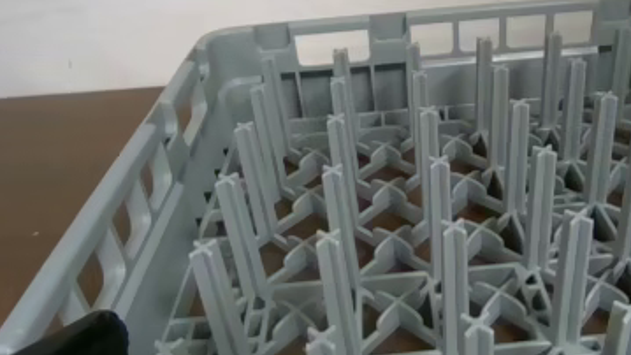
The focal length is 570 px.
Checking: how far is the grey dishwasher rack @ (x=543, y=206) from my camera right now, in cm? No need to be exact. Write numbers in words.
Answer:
Thirty centimetres
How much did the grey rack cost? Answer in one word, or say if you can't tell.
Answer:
Unknown
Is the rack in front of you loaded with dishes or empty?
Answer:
Empty of dishes
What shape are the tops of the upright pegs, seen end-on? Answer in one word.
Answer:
Cross
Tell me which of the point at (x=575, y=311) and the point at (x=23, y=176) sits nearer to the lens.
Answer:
The point at (x=575, y=311)
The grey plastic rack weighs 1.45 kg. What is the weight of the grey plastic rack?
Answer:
The grey plastic rack weighs 1.45 kg.
